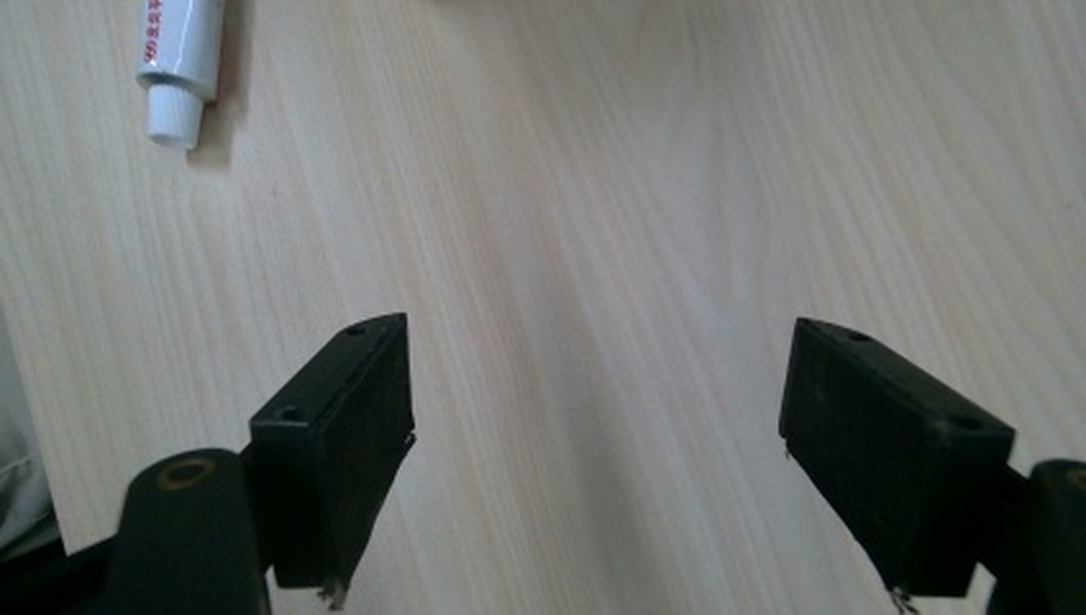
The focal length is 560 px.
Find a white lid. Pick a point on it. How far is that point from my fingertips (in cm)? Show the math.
Where the fingertips would meet: at (586, 339), depth ≈ 11.2 cm
White lid: at (175, 106), depth ≈ 17.7 cm
Forward = object depth − fingertip depth = 17.7 − 11.2 = 6.5 cm
Right of the fingertips ≈ -12.6 cm
Down from the fingertips ≈ -7.1 cm
Distance = √(forward² + right² + down²) = √(6.5² + (-12.6)² + (-7.1)²) = 15.9 cm
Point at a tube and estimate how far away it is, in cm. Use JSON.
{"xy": [175, 47], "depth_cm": 17.5}
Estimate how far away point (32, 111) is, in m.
0.19
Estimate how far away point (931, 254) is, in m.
0.22
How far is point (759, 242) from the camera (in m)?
0.21
